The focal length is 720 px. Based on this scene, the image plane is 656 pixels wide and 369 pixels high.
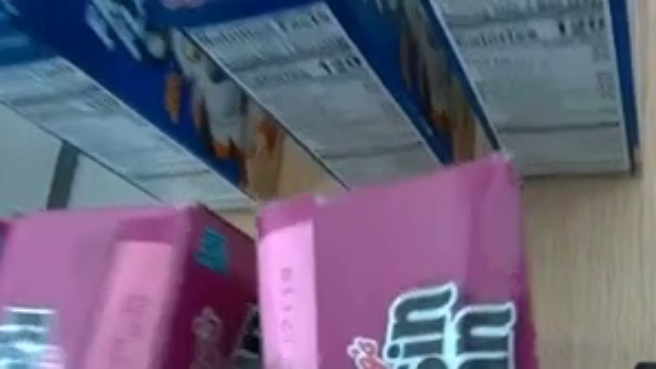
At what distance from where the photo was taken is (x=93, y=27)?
197mm

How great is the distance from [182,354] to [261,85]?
88 mm

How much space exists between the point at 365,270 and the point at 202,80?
5.98 inches

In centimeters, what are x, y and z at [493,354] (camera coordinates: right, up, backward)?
(2.0, -2.1, -8.5)

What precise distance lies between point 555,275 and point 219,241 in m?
0.12

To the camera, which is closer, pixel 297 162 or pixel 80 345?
pixel 80 345

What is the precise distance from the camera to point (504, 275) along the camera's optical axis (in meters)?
0.09

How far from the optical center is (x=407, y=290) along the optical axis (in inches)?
3.68

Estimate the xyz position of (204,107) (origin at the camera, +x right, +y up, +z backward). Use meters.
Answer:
(-0.039, 0.024, -0.236)

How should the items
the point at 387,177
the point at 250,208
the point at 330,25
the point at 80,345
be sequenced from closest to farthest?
the point at 80,345 < the point at 330,25 < the point at 387,177 < the point at 250,208

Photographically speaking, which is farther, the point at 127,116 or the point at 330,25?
the point at 127,116

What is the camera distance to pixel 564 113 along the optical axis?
0.19 metres

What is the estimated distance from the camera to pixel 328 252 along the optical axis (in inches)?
3.96

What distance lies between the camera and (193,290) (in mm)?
123

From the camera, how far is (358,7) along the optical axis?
166 millimetres

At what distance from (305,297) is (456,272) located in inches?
0.85

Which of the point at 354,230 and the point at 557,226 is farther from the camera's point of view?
the point at 557,226

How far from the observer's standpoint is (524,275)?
0.09 metres

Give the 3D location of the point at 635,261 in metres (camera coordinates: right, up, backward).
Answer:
(0.092, -0.023, -0.206)

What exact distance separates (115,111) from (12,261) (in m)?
0.08

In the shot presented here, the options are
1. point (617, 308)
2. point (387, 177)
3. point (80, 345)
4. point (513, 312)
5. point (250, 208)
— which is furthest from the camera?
point (250, 208)

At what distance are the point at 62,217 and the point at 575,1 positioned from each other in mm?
108

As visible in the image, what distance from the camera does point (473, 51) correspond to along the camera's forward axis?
0.17m
